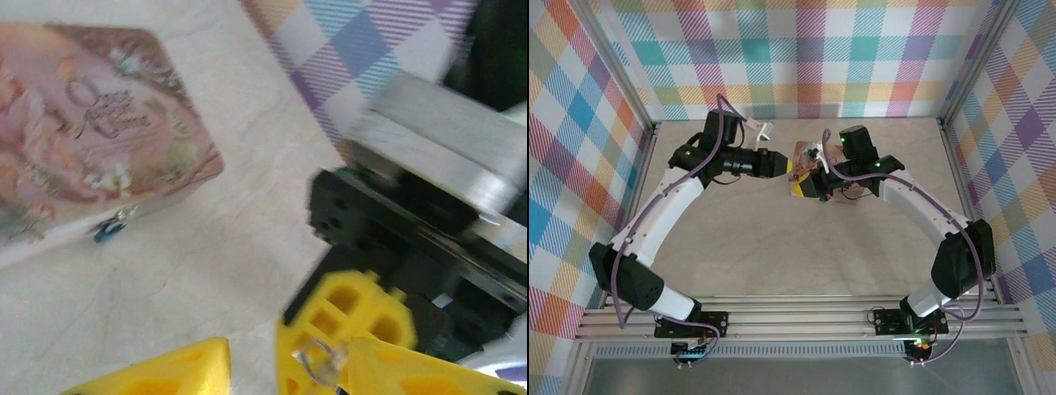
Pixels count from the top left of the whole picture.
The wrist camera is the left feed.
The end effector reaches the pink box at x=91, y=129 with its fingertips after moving 17.1 cm to the left, 0.8 cm up and 24.7 cm forward.
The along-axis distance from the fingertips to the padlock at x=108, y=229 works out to 22.6 cm.
